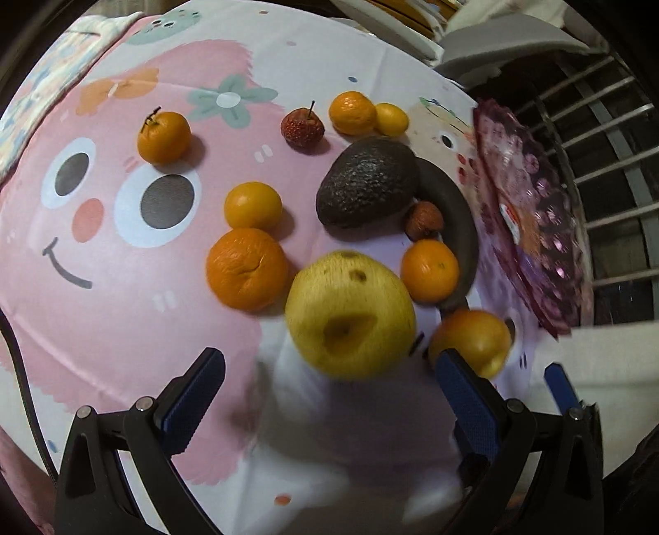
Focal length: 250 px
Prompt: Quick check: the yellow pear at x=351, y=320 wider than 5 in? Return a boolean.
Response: False

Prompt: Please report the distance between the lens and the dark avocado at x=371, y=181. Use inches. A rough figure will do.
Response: 5 in

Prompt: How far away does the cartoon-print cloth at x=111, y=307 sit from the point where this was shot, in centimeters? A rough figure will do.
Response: 12 cm

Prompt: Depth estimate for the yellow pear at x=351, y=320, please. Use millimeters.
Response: 119 mm

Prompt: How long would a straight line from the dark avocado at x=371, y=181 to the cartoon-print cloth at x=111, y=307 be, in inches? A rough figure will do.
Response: 7 in

